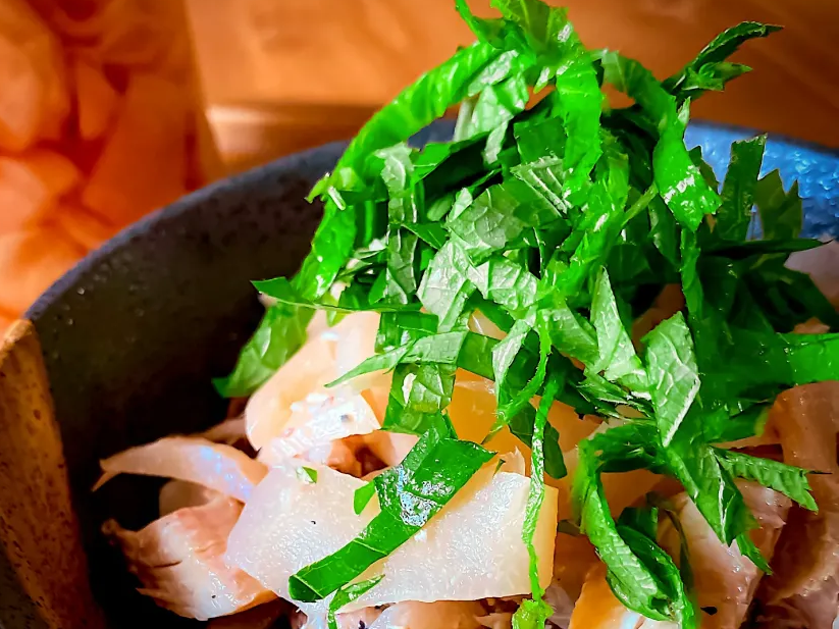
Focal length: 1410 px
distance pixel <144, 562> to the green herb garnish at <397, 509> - 47 mm
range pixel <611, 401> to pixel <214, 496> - 62 mm
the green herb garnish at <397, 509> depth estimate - 167 mm
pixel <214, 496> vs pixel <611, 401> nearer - Pixel <611, 401>
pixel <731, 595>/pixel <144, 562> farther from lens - Pixel <144, 562>
